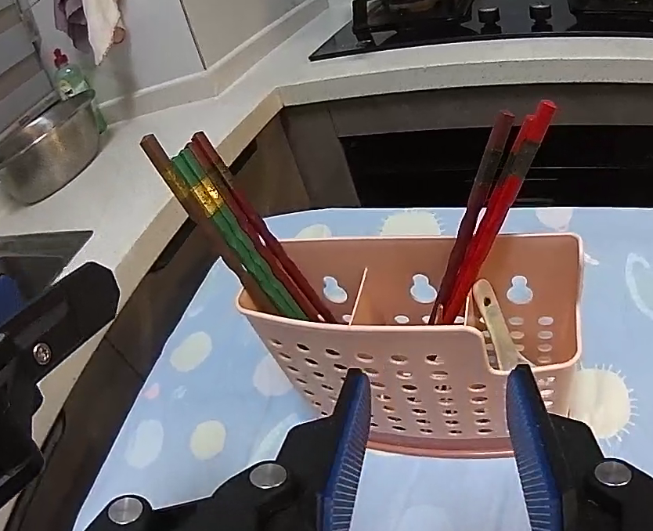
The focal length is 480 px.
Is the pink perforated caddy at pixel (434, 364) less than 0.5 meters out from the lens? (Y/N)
Y
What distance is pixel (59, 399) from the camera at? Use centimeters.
approx. 44.1 centimeters
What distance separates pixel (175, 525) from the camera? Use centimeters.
approx. 7.6 centimeters
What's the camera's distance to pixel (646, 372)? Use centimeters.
approx. 29.4 centimeters
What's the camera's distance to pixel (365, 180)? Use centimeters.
approx. 89.9 centimeters
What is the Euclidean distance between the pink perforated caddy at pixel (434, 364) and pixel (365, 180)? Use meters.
approx. 0.695 meters
